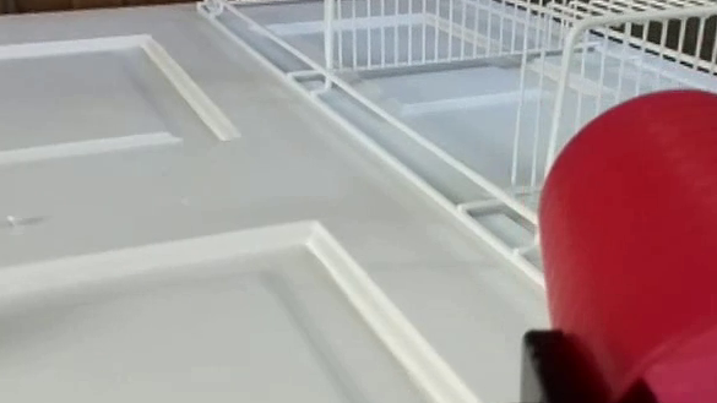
the surface at <373, 88> distance to camera ... 78.2 cm
depth at the surface at <184, 108> ... 72.6 cm
camera proximity the surface at <260, 72> vs the surface at <108, 393> ... The surface at <108, 393>
Euclidean the surface at <14, 69>–the surface at <338, 104> ... 33.8 cm
depth of the surface at <239, 87> ... 78.5 cm
the surface at <108, 393> ↔ the surface at <239, 87> distance ... 45.2 cm
